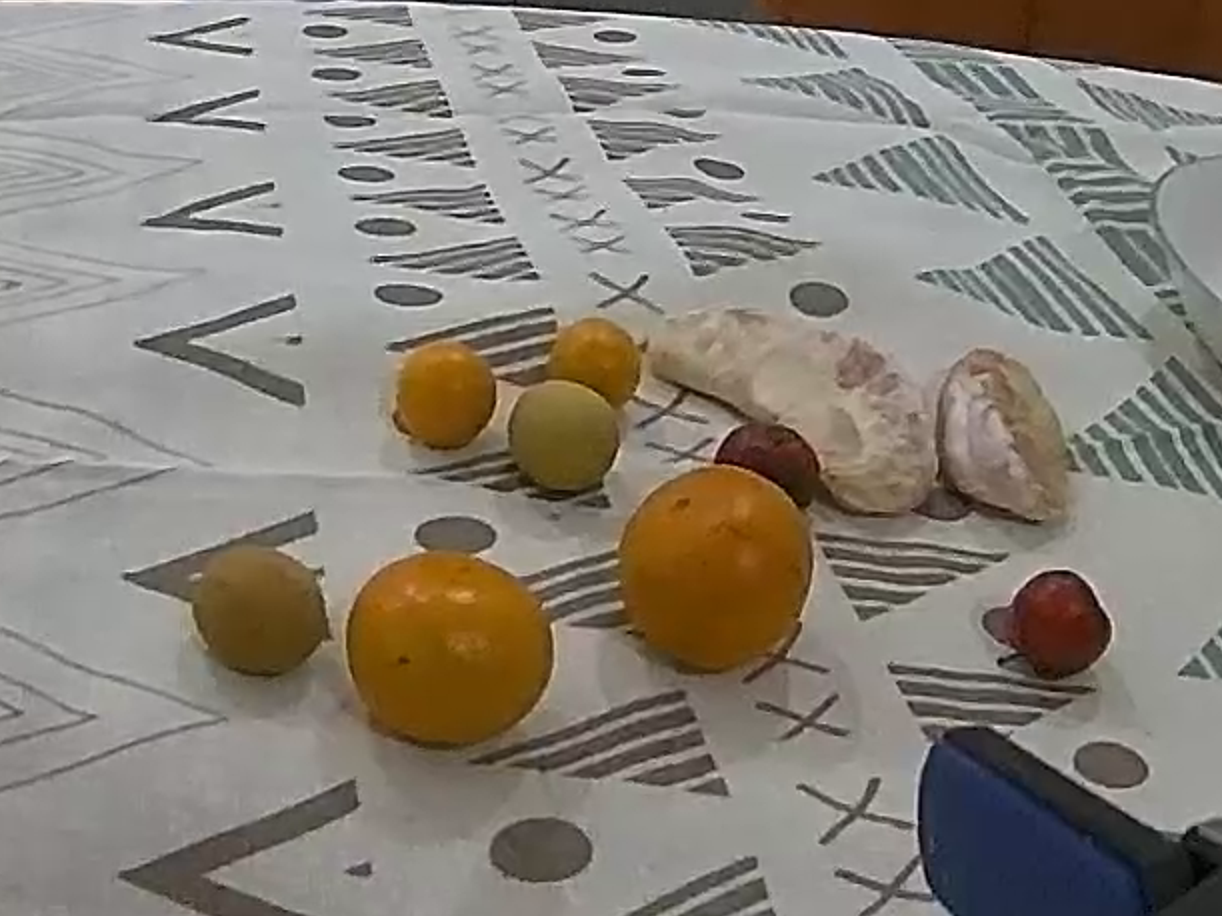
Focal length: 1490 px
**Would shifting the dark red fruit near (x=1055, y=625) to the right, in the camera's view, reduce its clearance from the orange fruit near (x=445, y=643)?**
No.

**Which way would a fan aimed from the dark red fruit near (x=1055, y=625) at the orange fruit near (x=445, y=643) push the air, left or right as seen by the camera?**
Left.

